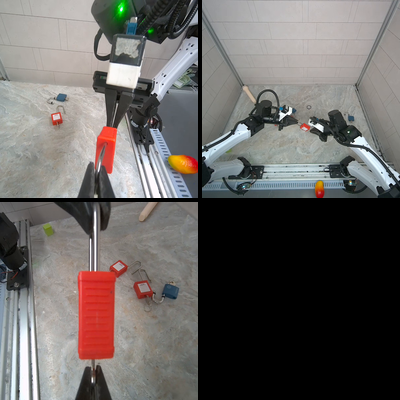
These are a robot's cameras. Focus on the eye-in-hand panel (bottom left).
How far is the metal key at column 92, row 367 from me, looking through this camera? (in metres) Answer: roughly 0.085 m
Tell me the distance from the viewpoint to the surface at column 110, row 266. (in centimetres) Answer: roughly 39.4 cm
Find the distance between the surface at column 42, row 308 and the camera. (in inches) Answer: roughly 13.5 in
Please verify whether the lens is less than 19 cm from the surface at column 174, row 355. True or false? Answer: false
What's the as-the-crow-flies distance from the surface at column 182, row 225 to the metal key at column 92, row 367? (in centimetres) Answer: roughly 66.2 cm
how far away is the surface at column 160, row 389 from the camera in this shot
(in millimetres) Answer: roughly 250 mm
